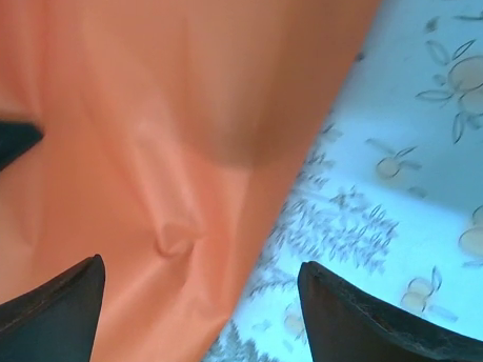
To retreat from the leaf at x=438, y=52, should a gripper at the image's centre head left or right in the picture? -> left
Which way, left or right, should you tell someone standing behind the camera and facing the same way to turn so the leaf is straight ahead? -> right
